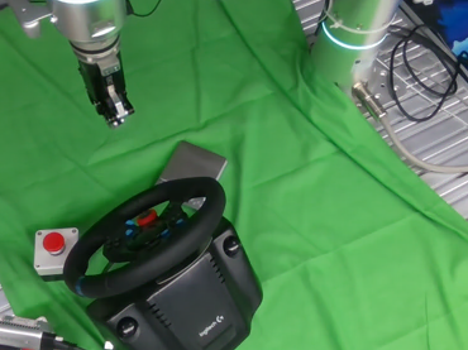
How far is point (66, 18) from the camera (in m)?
0.705
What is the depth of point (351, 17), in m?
1.015
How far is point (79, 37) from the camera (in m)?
0.731
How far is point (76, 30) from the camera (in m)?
0.721
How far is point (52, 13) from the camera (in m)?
0.717
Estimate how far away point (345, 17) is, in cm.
102.1
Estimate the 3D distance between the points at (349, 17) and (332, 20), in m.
0.045
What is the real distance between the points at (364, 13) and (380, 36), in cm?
8.2
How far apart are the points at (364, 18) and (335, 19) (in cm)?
5.6
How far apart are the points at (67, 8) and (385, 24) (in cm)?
59.7
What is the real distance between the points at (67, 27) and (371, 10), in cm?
53.6
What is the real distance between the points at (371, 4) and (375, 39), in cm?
9.8
